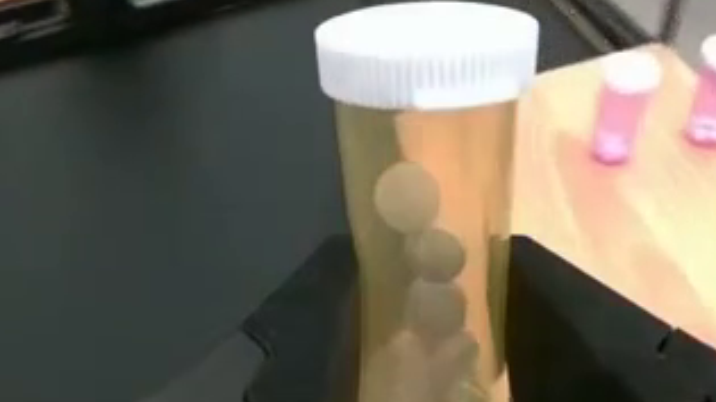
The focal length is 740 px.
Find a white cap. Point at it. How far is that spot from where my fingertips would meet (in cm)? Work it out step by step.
Where the fingertips would meet: pixel (424, 263), depth ≈ 10.9 cm
White cap: pixel (428, 55), depth ≈ 8.2 cm
Forward = object depth - fingertip depth = 8.2 - 10.9 = -2.7 cm
Right of the fingertips ≈ -0.2 cm
Down from the fingertips ≈ -2.8 cm
Distance = sqrt(forward^2 + right^2 + down^2) = sqrt((-2.7)^2 + (-0.2)^2 + (-2.8)^2) = 3.9 cm
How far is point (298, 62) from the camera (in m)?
0.569
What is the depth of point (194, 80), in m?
0.564
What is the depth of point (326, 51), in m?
0.090
